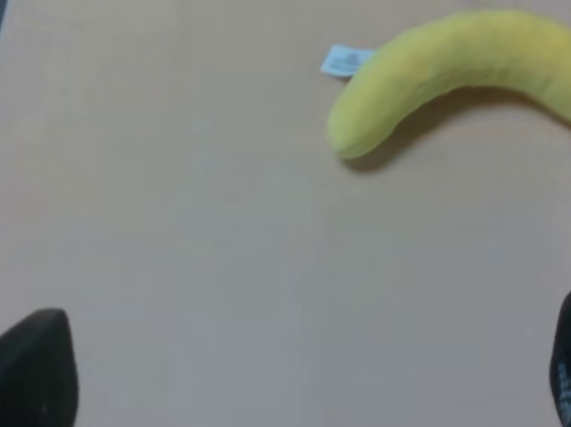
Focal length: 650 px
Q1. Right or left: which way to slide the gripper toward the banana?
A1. right

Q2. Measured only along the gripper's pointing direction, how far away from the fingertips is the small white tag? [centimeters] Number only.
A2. 32.3

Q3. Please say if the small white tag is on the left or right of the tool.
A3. right

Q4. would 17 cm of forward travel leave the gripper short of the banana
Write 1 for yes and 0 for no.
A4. 1

